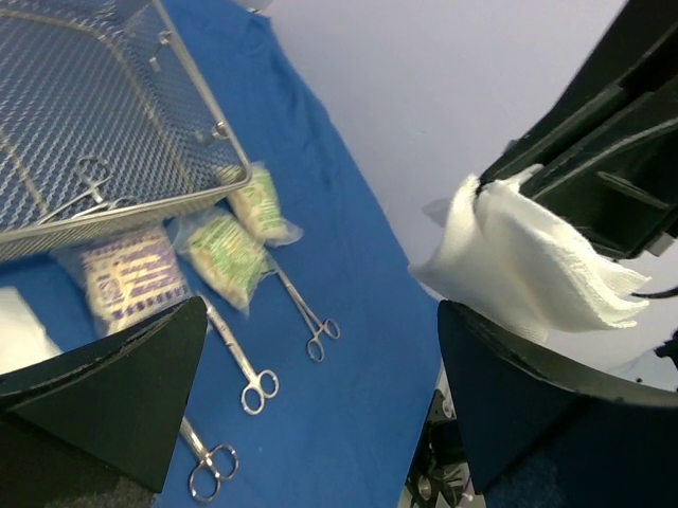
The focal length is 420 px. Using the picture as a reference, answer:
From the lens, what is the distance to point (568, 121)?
12.7cm

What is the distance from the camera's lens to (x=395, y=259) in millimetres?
784

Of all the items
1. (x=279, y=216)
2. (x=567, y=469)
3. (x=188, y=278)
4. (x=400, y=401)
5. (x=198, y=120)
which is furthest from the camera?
(x=400, y=401)

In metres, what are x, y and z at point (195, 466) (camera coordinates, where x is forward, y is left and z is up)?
(0.337, 0.115, -0.170)

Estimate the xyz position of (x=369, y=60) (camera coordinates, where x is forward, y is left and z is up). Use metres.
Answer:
(0.760, -0.059, 0.363)

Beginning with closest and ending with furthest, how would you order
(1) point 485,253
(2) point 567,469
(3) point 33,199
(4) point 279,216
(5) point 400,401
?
(2) point 567,469 < (1) point 485,253 < (3) point 33,199 < (4) point 279,216 < (5) point 400,401

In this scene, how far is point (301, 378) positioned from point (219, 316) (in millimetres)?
122

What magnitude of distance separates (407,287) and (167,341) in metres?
0.687

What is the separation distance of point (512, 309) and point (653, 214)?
8.7cm

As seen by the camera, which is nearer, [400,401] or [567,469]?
[567,469]

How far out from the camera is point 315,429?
45.7 cm

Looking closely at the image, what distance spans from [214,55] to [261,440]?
0.515m

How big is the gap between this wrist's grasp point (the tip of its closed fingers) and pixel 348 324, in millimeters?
441

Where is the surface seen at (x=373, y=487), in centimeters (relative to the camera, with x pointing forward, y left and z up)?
(48.7, -4.3, -26.9)

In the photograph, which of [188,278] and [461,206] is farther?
[188,278]

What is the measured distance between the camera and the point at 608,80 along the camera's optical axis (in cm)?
13.1

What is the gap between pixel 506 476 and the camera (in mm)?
90

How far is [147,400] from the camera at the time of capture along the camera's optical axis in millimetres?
103

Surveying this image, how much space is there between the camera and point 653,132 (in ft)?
0.391

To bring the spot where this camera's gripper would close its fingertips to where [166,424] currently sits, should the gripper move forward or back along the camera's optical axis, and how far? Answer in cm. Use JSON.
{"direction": "back", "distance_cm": 3.5}

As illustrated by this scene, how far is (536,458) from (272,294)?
0.431 meters

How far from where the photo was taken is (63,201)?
1.120 ft

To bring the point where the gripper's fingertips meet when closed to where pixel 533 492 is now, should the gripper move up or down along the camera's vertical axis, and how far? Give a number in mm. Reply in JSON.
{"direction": "down", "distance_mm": 28}

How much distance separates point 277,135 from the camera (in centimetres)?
63.1

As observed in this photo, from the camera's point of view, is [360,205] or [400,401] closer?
[400,401]

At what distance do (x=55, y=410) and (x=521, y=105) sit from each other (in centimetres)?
77.6

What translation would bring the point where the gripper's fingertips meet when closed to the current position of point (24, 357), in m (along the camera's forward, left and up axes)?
(0.113, 0.194, -0.046)
